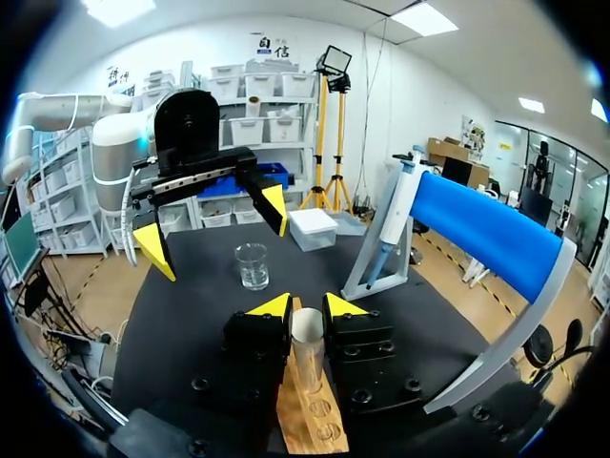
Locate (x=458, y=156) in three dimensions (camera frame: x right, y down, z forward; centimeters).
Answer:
(261.1, -115.9, 265.1)

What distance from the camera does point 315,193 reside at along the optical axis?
1.830 metres

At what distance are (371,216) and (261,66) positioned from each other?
2.330 m

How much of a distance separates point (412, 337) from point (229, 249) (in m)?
0.499

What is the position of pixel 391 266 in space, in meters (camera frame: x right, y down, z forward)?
(0.210, 0.111, 0.478)

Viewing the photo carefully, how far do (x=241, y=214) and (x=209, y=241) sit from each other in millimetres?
1346

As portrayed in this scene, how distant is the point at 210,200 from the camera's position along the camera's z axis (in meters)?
1.926

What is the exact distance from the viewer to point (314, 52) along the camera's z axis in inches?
67.87

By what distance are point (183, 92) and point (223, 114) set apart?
79.34 inches

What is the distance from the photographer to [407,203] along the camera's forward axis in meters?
0.252

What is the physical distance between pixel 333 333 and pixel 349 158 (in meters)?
2.567

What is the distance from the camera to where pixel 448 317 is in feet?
1.022

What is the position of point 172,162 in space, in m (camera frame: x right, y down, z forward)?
(-0.133, -0.059, 0.156)

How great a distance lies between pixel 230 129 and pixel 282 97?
21.24 inches

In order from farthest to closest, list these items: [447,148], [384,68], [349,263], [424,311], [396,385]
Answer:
[447,148] → [384,68] → [349,263] → [424,311] → [396,385]

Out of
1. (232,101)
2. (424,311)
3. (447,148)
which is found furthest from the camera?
(447,148)

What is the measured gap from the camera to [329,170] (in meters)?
2.414

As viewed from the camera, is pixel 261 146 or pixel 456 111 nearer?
pixel 261 146

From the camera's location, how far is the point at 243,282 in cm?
40.1

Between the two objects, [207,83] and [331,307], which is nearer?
[331,307]

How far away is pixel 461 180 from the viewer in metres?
1.549

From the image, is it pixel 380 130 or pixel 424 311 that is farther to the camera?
pixel 380 130

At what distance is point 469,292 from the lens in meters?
1.277
